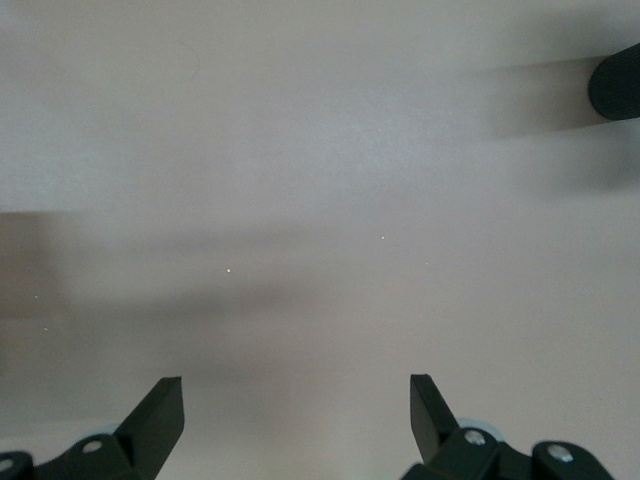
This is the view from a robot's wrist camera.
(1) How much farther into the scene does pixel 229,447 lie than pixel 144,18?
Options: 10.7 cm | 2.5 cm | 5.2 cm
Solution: 10.7 cm
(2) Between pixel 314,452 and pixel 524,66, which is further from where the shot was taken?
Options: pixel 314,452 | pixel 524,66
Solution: pixel 314,452
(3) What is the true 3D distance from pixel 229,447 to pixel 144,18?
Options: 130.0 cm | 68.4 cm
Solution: 68.4 cm
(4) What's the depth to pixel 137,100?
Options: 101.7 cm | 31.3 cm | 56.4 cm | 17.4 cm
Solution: 56.4 cm
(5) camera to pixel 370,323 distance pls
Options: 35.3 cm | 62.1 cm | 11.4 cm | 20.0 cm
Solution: 62.1 cm
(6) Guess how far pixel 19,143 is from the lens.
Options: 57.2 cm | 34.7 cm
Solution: 57.2 cm
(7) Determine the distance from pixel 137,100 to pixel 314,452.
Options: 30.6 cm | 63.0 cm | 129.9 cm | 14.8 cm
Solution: 63.0 cm
